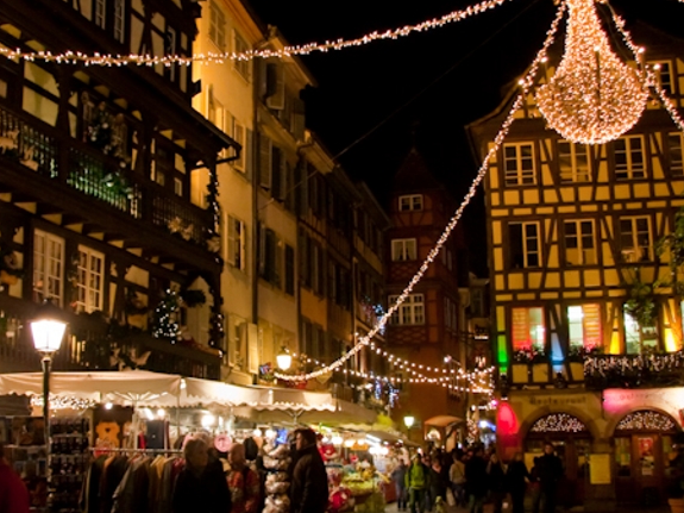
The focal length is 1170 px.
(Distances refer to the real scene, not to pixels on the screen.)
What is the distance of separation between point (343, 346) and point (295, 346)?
24.2 feet

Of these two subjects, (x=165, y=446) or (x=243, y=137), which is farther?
(x=243, y=137)

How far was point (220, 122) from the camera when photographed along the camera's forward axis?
30642 millimetres

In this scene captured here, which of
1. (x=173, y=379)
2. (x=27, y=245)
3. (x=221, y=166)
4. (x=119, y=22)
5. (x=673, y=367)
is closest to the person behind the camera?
(x=173, y=379)

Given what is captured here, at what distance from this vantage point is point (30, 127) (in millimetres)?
20256

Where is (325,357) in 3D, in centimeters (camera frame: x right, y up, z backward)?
(-57, -348, -4019)

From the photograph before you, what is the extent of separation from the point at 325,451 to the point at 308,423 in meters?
5.51

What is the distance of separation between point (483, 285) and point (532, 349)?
36135mm

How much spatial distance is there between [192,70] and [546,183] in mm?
15839

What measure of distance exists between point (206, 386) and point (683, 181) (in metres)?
26.1

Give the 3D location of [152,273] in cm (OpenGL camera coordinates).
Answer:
(-421, -37, -2614)

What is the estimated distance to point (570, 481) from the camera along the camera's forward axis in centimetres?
3545

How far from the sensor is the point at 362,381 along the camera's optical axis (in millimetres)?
44973

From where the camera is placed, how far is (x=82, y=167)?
2219 cm

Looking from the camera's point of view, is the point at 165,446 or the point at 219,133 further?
the point at 219,133

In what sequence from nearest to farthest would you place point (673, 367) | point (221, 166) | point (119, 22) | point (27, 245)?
1. point (27, 245)
2. point (119, 22)
3. point (221, 166)
4. point (673, 367)

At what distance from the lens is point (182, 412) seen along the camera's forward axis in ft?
72.0

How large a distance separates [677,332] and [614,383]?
107 inches

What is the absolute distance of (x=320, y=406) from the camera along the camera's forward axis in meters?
21.2

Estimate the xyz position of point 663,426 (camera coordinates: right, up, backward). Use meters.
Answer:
(10.29, -5.45, -36.98)

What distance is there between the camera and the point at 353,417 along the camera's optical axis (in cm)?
2273

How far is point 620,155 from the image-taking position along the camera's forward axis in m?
39.7

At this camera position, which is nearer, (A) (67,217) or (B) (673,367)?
(A) (67,217)
